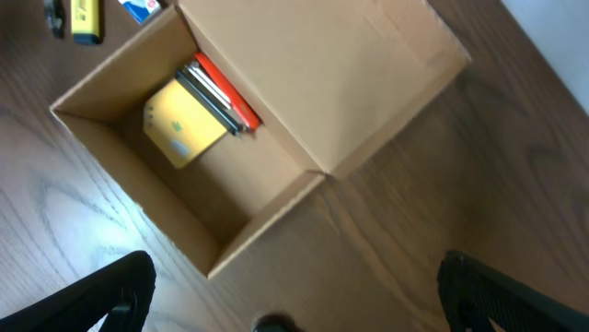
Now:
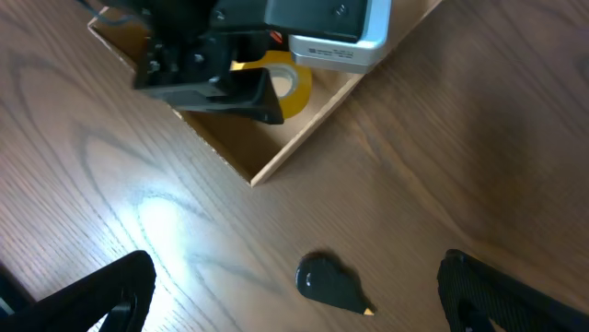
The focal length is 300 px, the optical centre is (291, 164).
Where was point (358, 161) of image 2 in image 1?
[319, 231]
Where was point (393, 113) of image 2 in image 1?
[356, 187]
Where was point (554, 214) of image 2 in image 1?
hidden
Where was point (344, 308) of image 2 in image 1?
out of view
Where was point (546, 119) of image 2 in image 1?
[495, 201]
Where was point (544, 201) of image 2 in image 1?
hidden
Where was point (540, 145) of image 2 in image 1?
[488, 225]
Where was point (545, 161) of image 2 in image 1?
[490, 240]
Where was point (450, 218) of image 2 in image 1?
[400, 288]
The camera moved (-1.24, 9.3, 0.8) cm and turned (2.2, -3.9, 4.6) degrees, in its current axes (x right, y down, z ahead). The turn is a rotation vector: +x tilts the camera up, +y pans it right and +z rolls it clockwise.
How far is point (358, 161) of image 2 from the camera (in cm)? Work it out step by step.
Same point in image 1: (319, 231)
Lens distortion: small
Corrected for the turn = (319, 231) rotated by (-2.2, 3.9, -4.6) degrees = (346, 241)
Parallax in y = 241 − 161 = 80 px
Pixels from centre = 241 − 164 = 77 px
Depth = (focal length × move down − pixels from centre × move ahead) ÷ parallax = (300 × 9.3 − 77 × 0.8) ÷ 80 = (2790 − 61.6) ÷ 80 = 2728.4 ÷ 80 = 34.1 cm
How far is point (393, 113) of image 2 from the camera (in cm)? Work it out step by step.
Same point in image 1: (356, 187)
Lens distortion: small
Corrected for the turn = (356, 187) rotated by (-2.2, 3.9, -4.6) degrees = (380, 193)
Parallax in y = 193 − 113 = 80 px
Pixels from centre = 193 − 164 = 29 px
Depth = (focal length × move down − pixels from centre × move ahead) ÷ parallax = (300 × 9.3 − 29 × 0.8) ÷ 80 = (2790 − 23.2) ÷ 80 = 2766.8 ÷ 80 = 34.6 cm
